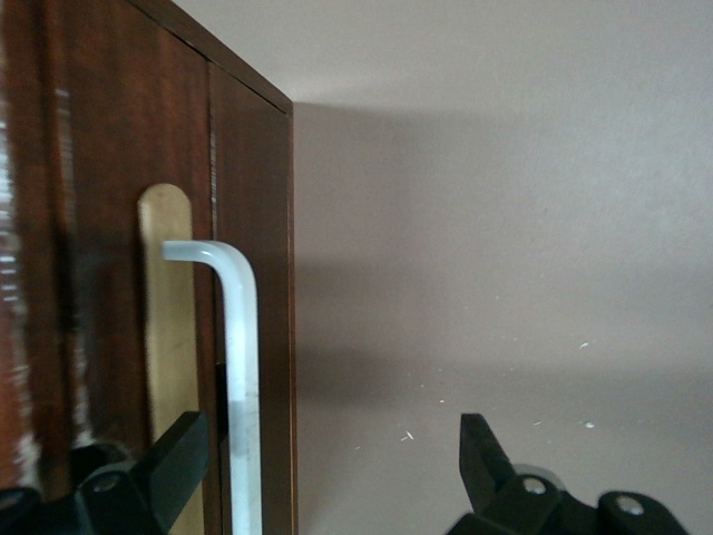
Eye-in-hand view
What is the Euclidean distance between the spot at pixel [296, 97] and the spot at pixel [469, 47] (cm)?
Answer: 11.9 centimeters
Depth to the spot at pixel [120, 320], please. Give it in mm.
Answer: 137 millimeters
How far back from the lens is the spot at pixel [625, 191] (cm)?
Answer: 26.6 centimeters
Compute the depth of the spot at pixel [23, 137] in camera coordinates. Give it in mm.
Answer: 104 millimeters
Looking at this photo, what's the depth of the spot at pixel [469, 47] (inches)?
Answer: 10.8 inches
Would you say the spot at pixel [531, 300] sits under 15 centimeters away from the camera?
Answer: No
